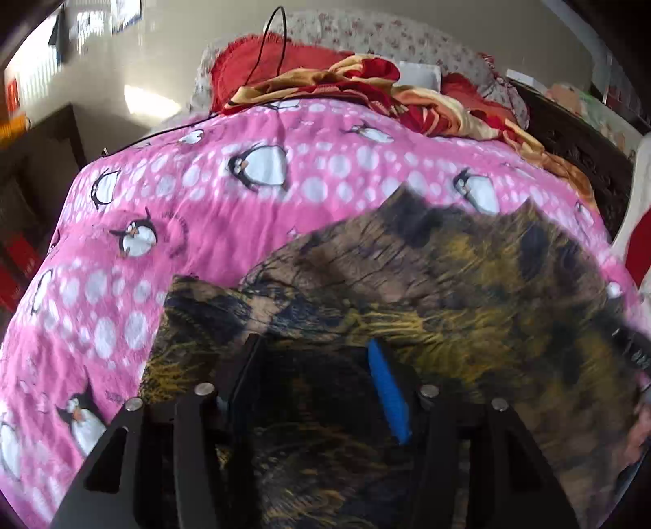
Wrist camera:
farther item, the pink penguin blanket at pixel 204,228 vs point 339,280: the pink penguin blanket at pixel 204,228
point 460,328 range from camera: 5 inches
more distant: point 183,117 or point 504,253: point 183,117
